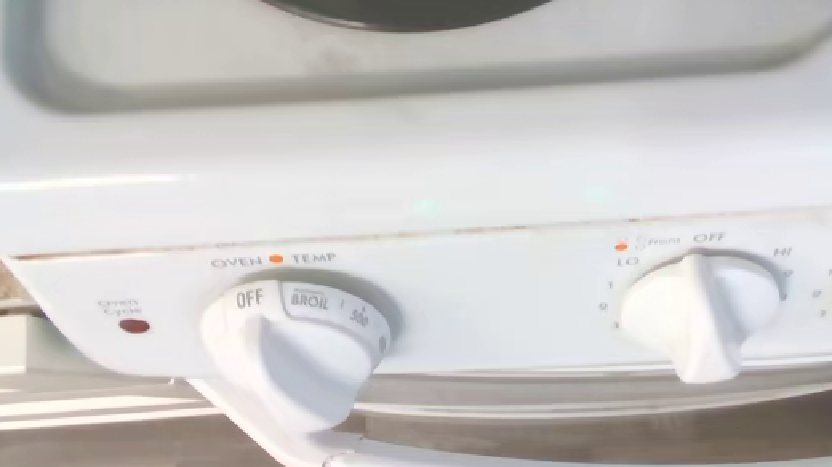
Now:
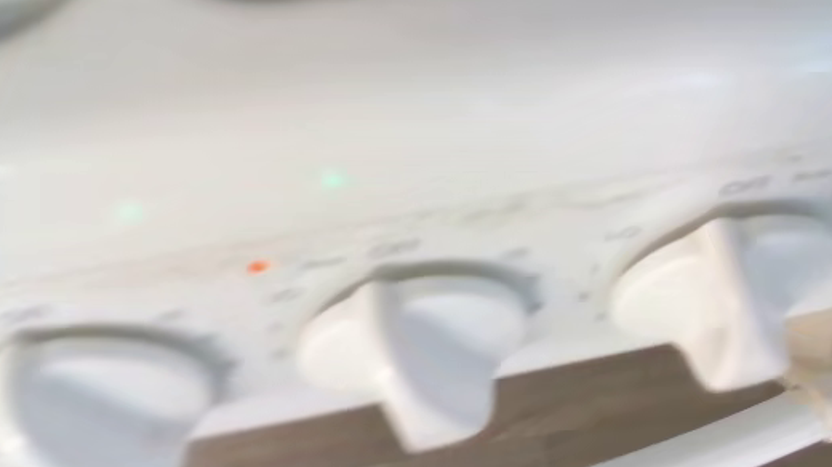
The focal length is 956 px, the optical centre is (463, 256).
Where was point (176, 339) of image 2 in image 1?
[770, 271]
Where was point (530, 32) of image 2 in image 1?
out of view
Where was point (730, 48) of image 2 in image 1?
out of view
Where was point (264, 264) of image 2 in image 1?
out of view
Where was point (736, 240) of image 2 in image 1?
out of view
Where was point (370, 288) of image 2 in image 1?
out of view
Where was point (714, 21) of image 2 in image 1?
out of view
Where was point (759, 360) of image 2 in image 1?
out of view
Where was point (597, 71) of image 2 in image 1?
out of view
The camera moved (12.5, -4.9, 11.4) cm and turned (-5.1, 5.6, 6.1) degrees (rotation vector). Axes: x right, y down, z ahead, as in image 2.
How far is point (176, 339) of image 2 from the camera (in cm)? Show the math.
Match in image 1: (770, 271)
Lens distortion: small
Corrected for the turn = (770, 271) rotated by (5.1, -5.6, -6.1) degrees = (666, 159)
Shift in x = 666 - 176 = 490 px
Pixels from centre = 666 - 463 = 203 px
Depth = (focal length * move right - pixels from centre * move ahead) / shift = (956 * 12.5 - 203 * 11.4) / 490 = (11950 - 2314.2) / 490 = 9635.8 / 490 = 19.7 cm
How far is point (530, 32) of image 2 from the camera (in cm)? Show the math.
Match in image 1: out of view, so can't triangulate
Depth by eye ~ 15.5 cm
